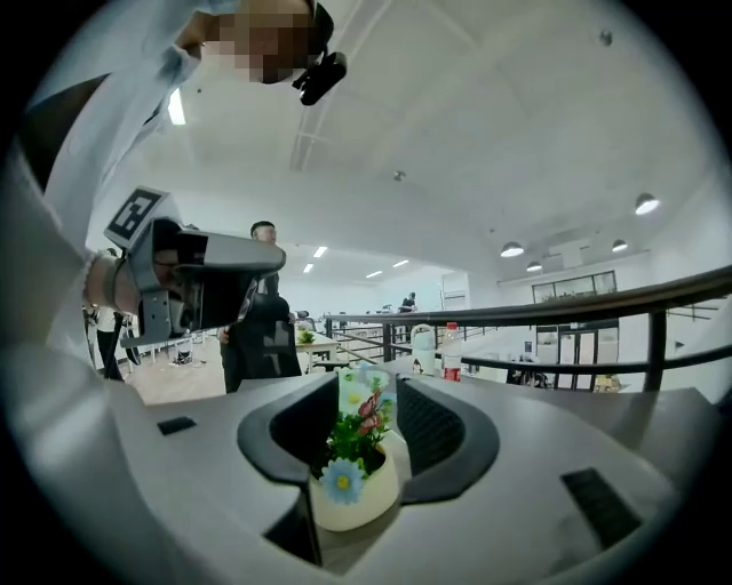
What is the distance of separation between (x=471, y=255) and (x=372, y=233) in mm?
3418

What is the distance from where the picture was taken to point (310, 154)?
7.727ft

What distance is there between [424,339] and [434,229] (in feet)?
12.868

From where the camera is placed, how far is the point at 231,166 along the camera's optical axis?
1966mm

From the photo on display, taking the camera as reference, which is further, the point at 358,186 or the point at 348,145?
the point at 358,186

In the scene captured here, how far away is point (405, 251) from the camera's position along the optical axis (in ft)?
11.590

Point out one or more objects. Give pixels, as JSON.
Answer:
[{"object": "pot", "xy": [357, 493]}]

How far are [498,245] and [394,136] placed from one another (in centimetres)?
530.7

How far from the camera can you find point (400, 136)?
2.102 metres

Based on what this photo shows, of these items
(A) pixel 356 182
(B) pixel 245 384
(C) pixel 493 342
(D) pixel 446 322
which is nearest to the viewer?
(B) pixel 245 384

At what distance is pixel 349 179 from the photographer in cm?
287.9

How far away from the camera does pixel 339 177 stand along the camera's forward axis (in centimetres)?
279.1

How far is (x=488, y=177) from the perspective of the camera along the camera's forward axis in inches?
105.11

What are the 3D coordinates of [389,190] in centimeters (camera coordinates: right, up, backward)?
(45.9, 205.7, -325.7)

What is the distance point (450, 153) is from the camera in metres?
2.340

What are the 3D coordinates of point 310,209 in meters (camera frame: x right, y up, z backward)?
(-0.927, 1.323, -2.620)

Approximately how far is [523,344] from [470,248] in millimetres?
5088

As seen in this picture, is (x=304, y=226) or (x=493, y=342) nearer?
(x=304, y=226)
